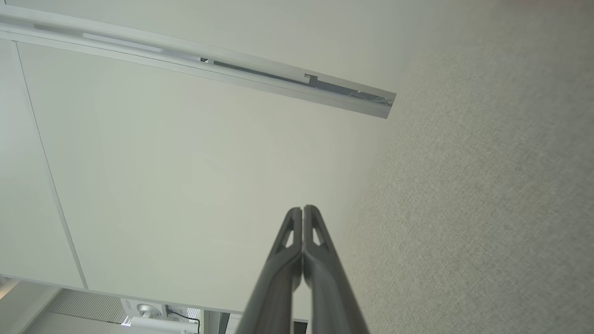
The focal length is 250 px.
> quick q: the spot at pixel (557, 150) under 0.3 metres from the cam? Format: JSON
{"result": true}
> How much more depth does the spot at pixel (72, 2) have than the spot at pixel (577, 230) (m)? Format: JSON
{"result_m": 0.416}
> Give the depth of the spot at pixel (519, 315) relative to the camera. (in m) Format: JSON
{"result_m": 0.136}
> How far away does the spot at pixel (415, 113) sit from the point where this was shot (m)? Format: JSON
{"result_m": 0.315}
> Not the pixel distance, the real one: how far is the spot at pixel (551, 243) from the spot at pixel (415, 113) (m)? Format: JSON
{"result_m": 0.216}
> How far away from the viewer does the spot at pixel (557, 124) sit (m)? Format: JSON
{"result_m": 0.135}
